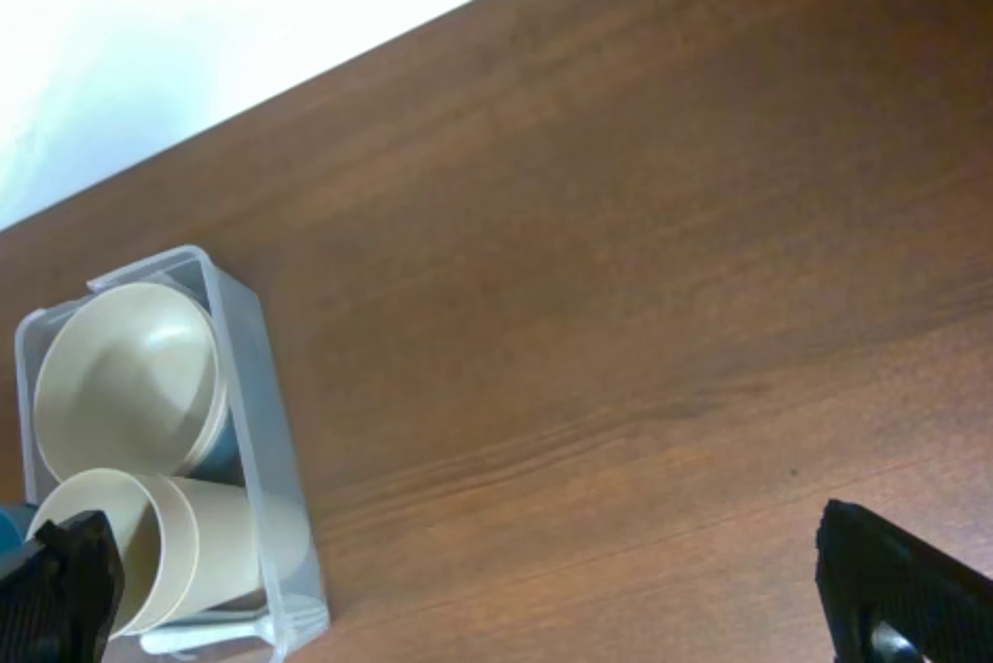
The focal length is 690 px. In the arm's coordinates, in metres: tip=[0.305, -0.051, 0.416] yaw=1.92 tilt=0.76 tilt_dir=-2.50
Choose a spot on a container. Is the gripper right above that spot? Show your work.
Container: pixel (265, 471)
Where the gripper would land: (610, 515)
Error right in the image ~ -0.239 m
Error up in the image ~ 0.028 m
Image right, in the arm's axes = (cos(yaw), sin(yaw)) = (cos(1.92), sin(1.92)) = (-0.342, 0.940)
Image up, in the arm's axes = (-sin(yaw), cos(yaw)) = (-0.940, -0.342)
Move = error right * image right + error up * image up = -0.239 * (-0.342, 0.940) + 0.028 * (-0.940, -0.342) = (0.055, -0.234) m
Goal = tip + move = (0.305, -0.051) + (0.055, -0.234) = (0.360, -0.285) m
Length of the move = sqrt(0.055**2 + (-0.234)**2) = 0.240 m
Lined up (within 0.02 m)? 0.240 >= 0.02, so no
